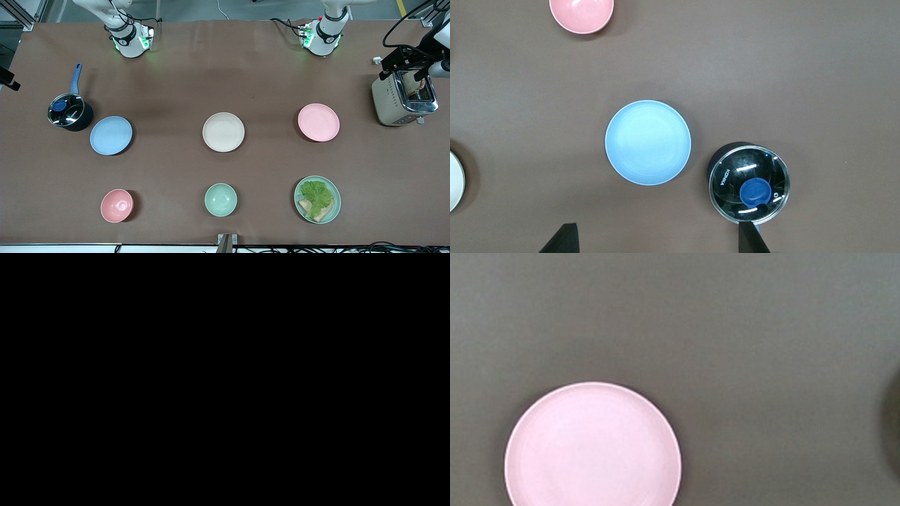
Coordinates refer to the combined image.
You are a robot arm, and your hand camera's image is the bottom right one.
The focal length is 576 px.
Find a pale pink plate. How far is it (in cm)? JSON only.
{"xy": [594, 468], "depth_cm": 66.9}
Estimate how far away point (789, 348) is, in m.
0.662
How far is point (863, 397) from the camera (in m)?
0.670
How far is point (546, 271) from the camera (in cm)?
64.3
